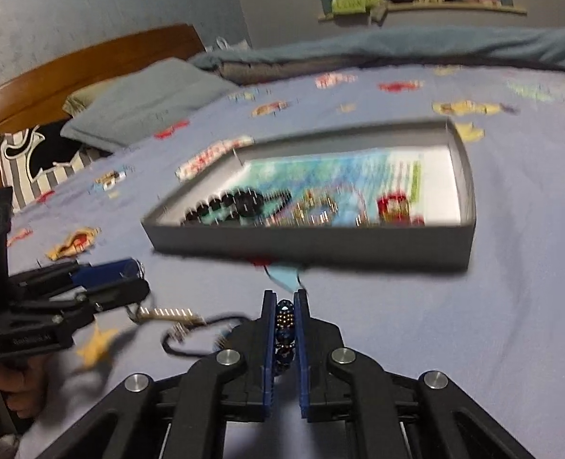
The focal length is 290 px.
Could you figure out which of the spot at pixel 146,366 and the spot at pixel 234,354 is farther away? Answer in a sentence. Between the spot at pixel 234,354 and the spot at pixel 146,366, the one that lies farther from the camera is the spot at pixel 146,366.
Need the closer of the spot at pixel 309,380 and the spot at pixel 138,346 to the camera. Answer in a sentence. When the spot at pixel 309,380 and the spot at pixel 138,346 are compared by distance to the camera, the closer is the spot at pixel 309,380.
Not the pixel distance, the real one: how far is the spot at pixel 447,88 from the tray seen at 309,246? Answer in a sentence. In the real scene, the spot at pixel 447,88 and the tray seen at 309,246 are separated by 23.4 inches, point to point.
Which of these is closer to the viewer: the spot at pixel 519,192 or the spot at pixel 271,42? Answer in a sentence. Checking the spot at pixel 519,192 against the spot at pixel 271,42, the one with less depth is the spot at pixel 519,192.
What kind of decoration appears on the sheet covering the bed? The sheet is decorated with scattered, colourful printed figures on a plain background.
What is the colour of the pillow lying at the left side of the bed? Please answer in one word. Grey
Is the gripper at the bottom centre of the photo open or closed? The gripper is closed, with its two jaws brought nearly together around a small beaded item.
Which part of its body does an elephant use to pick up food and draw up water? An elephant uses its trunk to pick up food and draw up water.
